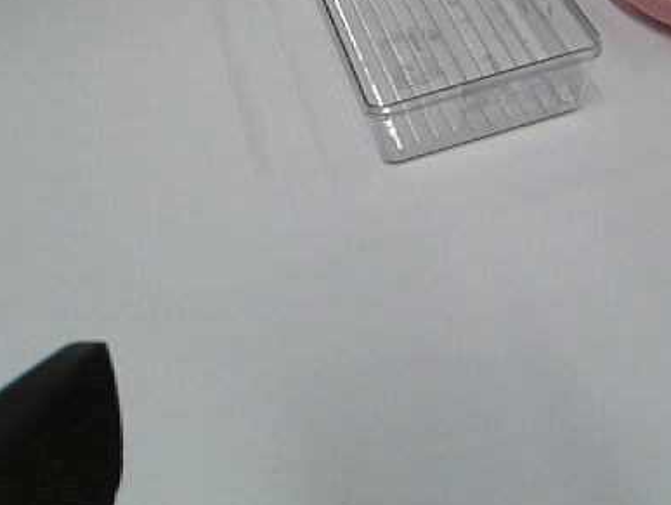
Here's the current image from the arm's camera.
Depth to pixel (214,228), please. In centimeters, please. Looks like 46.1 centimeters.
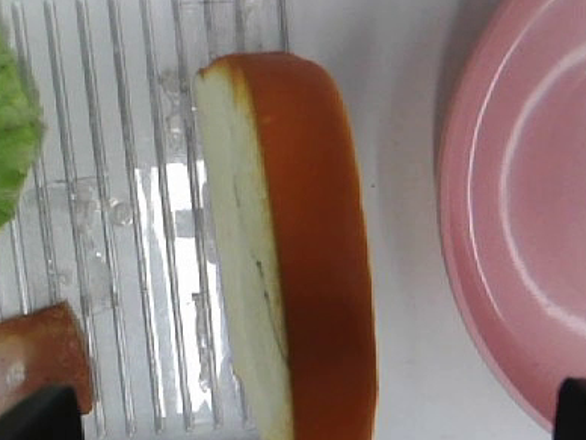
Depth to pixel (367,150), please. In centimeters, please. Looks like 27.5 centimeters.
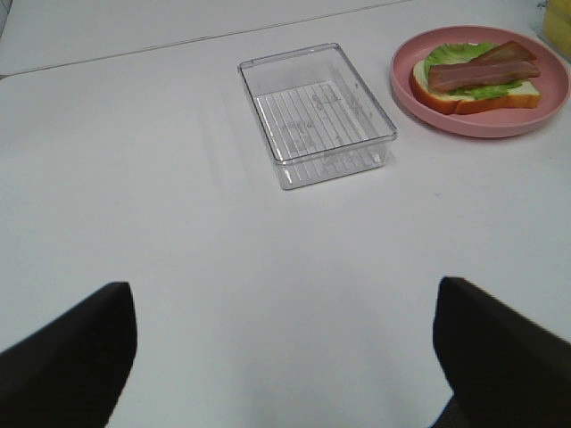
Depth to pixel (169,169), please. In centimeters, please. Looks like 50.3 centimeters.
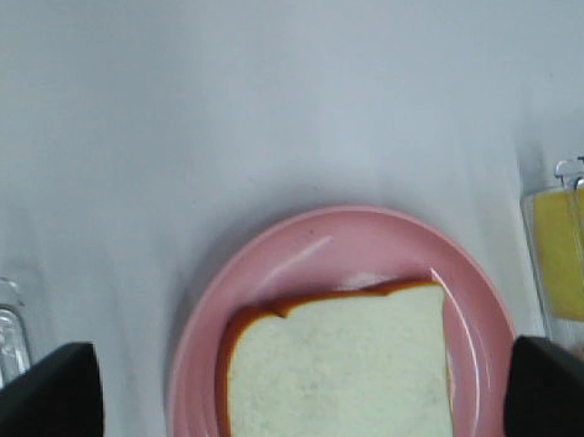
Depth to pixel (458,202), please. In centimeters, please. Looks like 38.9 centimeters.
